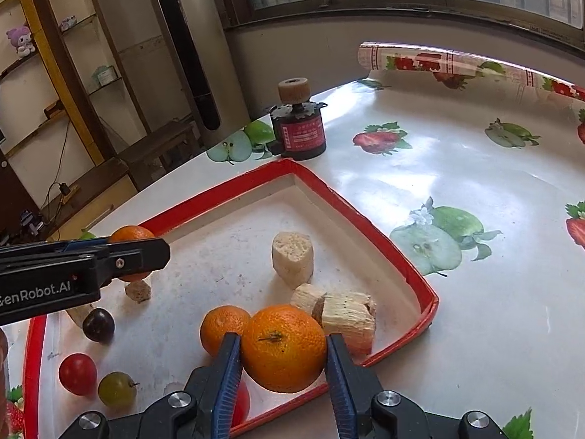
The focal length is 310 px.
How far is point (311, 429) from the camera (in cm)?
15.3
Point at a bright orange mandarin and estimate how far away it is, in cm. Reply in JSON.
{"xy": [282, 347], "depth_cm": 10.7}
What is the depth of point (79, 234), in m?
1.470
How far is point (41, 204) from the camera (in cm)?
155.5
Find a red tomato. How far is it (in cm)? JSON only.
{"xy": [78, 370], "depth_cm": 17.8}
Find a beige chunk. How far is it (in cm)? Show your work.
Location: (293, 253)
Edge pixels: (292, 232), (292, 288)
Apparent span = 288 - 232 = 56 px
Actual span ~ 3.8 cm
Distance = focal length * actual span / apparent span = 310 * 3.8 / 56 = 21.0 cm
